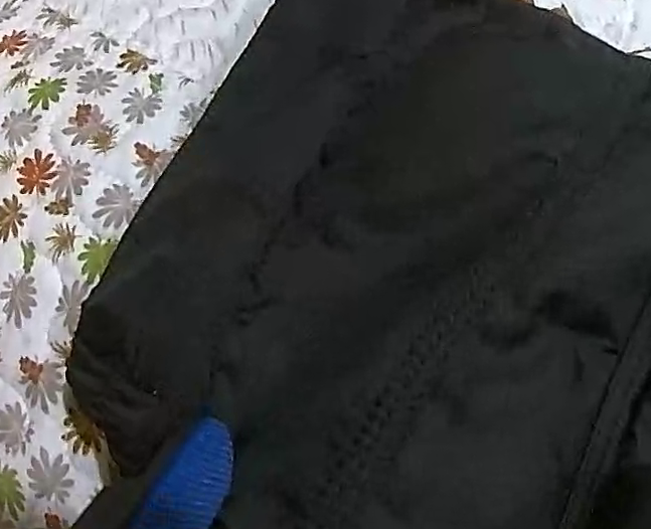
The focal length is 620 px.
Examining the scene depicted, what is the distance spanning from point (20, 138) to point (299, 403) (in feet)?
0.42

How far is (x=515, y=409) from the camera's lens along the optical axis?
119 mm

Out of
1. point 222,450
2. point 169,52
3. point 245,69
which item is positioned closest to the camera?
point 222,450

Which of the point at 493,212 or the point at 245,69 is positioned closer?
the point at 493,212

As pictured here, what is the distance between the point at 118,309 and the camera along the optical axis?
132 millimetres

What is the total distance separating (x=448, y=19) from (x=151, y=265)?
0.327 ft

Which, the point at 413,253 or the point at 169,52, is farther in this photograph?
the point at 169,52

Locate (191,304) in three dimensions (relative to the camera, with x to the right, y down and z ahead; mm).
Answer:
(-29, 8, 130)

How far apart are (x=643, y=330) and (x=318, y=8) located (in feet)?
0.39

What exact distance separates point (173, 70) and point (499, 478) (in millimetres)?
157

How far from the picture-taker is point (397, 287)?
0.423 ft

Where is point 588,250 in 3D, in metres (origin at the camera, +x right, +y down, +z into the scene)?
(0.058, -0.003, 0.130)

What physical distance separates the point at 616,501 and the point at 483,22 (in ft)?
0.42

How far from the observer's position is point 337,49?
0.16 m

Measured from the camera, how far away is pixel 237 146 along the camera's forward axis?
148mm

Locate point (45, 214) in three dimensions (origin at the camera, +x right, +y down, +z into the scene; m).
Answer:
(-0.083, -0.014, 0.168)

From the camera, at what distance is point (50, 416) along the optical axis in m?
0.15

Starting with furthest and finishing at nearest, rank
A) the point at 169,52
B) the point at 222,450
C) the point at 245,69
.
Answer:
1. the point at 169,52
2. the point at 245,69
3. the point at 222,450

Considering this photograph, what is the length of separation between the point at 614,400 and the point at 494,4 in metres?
0.11

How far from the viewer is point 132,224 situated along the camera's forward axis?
0.473ft

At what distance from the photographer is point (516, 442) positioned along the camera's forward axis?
117mm

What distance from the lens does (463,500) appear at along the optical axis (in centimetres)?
11.2

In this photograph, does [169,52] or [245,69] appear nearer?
[245,69]
